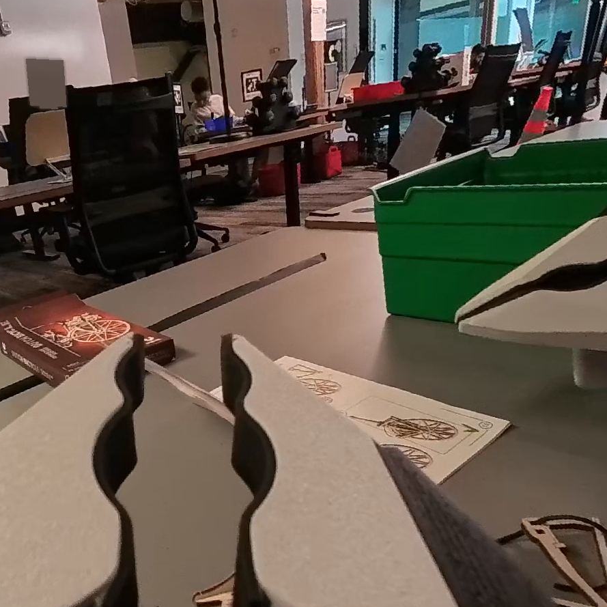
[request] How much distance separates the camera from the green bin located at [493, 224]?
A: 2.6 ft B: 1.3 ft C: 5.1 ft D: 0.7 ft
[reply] B
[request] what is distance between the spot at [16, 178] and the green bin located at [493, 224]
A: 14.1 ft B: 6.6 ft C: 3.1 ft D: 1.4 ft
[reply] A
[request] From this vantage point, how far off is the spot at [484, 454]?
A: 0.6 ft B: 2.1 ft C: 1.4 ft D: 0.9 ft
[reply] D
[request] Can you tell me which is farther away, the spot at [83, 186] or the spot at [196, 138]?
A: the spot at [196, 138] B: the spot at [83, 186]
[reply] A
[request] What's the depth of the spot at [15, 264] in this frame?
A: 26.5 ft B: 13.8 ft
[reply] B
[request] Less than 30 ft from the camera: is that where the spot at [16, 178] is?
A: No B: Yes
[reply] B
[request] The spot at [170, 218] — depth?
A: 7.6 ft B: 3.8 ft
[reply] A
